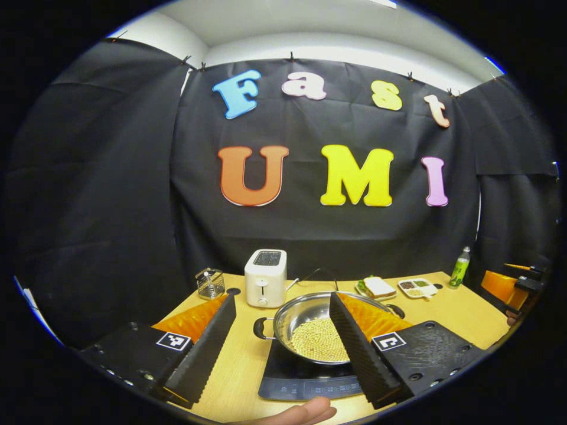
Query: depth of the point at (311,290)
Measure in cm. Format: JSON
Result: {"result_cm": 63.8}
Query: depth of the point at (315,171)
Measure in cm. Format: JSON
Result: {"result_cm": 79.1}
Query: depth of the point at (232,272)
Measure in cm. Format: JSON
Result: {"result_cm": 83.3}
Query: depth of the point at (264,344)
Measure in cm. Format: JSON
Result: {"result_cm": 34.9}
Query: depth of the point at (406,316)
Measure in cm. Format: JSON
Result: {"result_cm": 39.4}
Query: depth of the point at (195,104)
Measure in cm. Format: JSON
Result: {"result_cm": 78.9}
